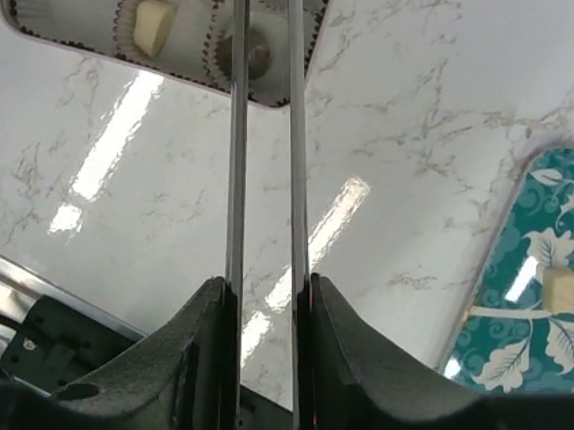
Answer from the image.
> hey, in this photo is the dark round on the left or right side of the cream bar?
right
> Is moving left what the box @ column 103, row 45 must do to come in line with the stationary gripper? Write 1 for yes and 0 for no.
0
